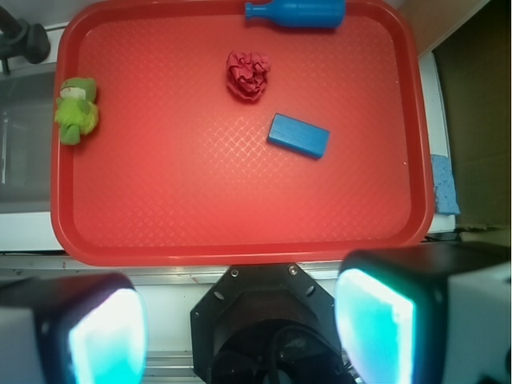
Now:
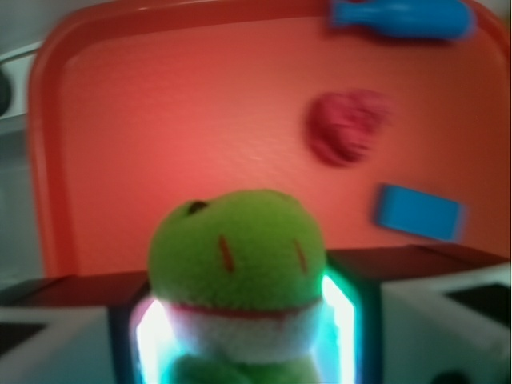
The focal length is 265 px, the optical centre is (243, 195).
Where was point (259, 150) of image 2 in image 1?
[195, 90]
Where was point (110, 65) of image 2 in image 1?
[110, 36]
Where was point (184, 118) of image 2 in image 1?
[150, 69]
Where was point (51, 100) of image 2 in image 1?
[73, 53]
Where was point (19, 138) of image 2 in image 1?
[48, 79]
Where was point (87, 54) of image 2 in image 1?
[98, 30]
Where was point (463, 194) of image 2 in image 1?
[336, 129]
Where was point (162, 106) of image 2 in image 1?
[138, 61]
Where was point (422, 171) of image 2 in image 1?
[304, 111]
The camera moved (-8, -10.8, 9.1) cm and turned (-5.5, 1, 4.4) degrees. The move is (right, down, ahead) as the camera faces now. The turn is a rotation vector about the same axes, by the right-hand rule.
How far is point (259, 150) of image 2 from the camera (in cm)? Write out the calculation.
In image 1: (195, 90)
Lens distortion: small
With the camera's turn undone = (195, 90) rotated by (5.5, -1, -4.4) degrees = (179, 63)
Parallax in y = 63 − 150 = -87 px
Pixels from centre = 63 − 195 = -132 px
Depth = (focal length × move down − pixels from centre × move ahead) ÷ parallax = (265 × (-10.8) − (-132) × 9.1) ÷ (-87) = (-2862 − (-1201.2)) ÷ (-87) = -1660.8 ÷ (-87) = 19.1 cm
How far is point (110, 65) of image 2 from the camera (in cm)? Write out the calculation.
In image 1: (110, 36)
Lens distortion: too large to triangulate
Depth ≈ 18.1 cm
